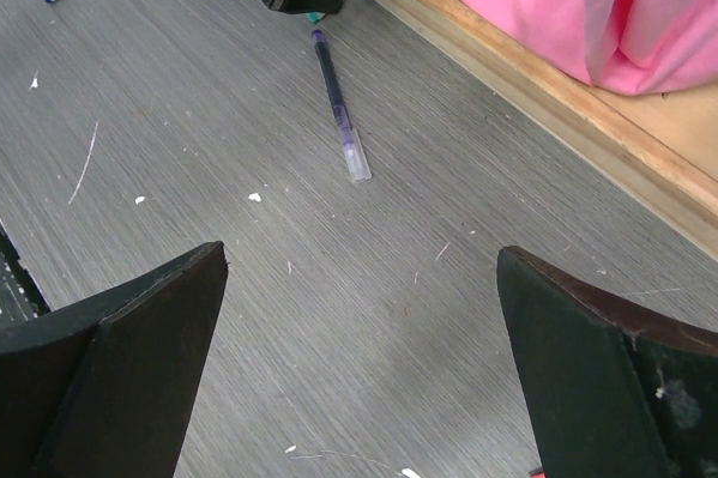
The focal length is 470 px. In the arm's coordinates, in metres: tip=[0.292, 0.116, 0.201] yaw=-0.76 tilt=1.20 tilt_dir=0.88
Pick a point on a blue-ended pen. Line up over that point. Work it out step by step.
Blue-ended pen: at (350, 138)
Where the gripper would land: (412, 307)
Error right in the image ≈ -0.043 m
Error up in the image ≈ 0.128 m
Image right, in the arm's axes = (cos(yaw), sin(yaw)) = (cos(-0.76), sin(-0.76)) = (0.725, -0.689)
Image up, in the arm's axes = (-sin(yaw), cos(yaw)) = (0.689, 0.725)
Move = error right × image right + error up × image up = -0.043 × (0.725, -0.689) + 0.128 × (0.689, 0.725) = (0.057, 0.122) m
New position = tip + move = (0.292, 0.116) + (0.057, 0.122) = (0.349, 0.238) m
Distance to move = √(0.057² + 0.122²) = 0.135 m
Lined up already (within 0.02 m)? 0.135 ≥ 0.02, so no
